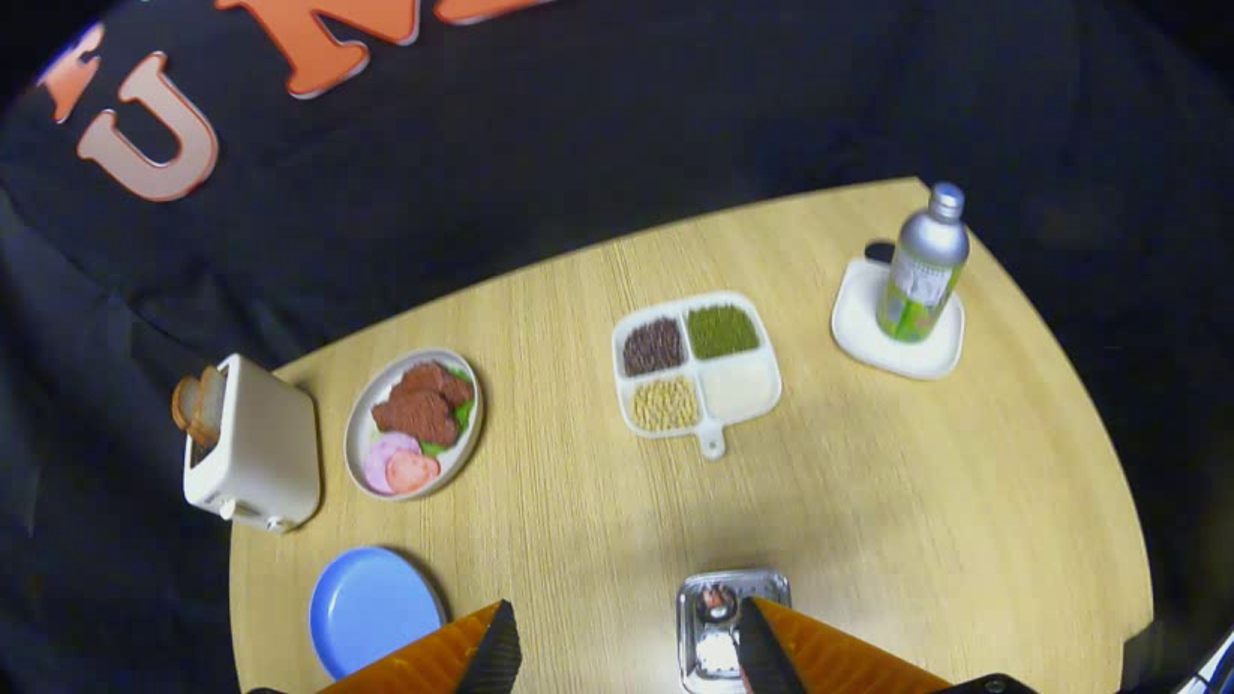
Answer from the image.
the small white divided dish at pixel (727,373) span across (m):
0.155
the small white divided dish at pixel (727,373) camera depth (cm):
44.4
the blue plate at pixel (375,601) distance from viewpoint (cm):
42.5
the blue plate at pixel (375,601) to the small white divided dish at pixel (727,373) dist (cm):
43.8
